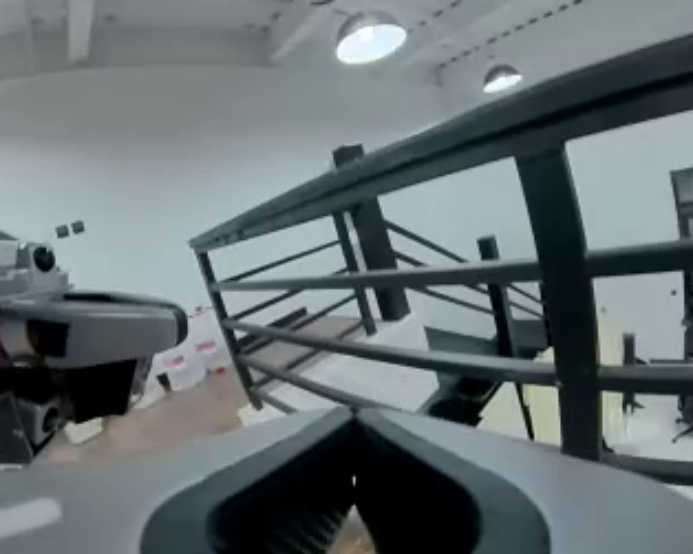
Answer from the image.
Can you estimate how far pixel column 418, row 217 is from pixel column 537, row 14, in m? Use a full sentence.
Pixel column 418, row 217 lies at a distance from pixel column 537, row 14 of about 3.42 meters.
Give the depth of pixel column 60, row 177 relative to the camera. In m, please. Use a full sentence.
Pixel column 60, row 177 appears at a camera distance of 1.88 meters.
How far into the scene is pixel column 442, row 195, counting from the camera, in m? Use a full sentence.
The camera sees pixel column 442, row 195 at a depth of 4.68 meters.
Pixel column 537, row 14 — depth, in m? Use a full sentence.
Looking through the camera, pixel column 537, row 14 is about 3.43 meters away.
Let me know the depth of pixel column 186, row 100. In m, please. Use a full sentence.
The image puts pixel column 186, row 100 at a depth of 2.40 meters.
